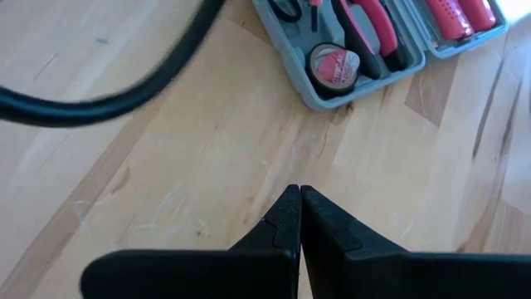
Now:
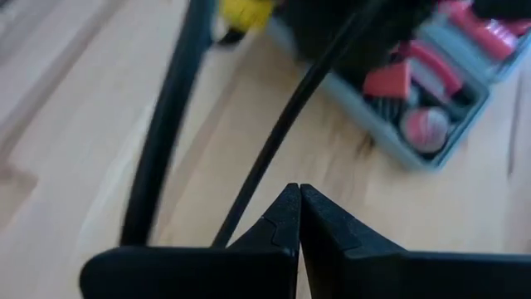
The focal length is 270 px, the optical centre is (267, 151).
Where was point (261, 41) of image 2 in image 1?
out of view
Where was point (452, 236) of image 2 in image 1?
[412, 207]
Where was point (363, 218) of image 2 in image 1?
[329, 180]
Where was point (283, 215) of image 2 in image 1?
on the gripper
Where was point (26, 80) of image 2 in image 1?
out of view
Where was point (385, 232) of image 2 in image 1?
[348, 196]
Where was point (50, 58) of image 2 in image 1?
out of view
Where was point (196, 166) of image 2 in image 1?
[161, 107]
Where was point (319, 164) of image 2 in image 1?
[291, 122]
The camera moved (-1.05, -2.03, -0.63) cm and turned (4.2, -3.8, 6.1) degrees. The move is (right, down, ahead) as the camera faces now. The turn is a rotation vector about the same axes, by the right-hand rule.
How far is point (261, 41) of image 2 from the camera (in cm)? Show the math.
Match in image 1: out of view, so can't triangulate
Depth ≈ 23.8 cm
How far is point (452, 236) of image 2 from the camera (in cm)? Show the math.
Match in image 1: (412, 207)
Lens distortion: small
Corrected for the turn = (412, 207) rotated by (-4.2, 3.8, -6.1) degrees = (445, 213)
Shift in y = 213 - 236 = -23 px
Pixels from centre = 213 - 151 = 62 px
Depth = (focal length · move down - pixels from centre · move ahead) / shift = (270 · (-2.03) - 62 · (-0.63)) / (-23) = (-548.1 - (-39.06)) / (-23) = -509.04 / (-23) = 22.1 cm
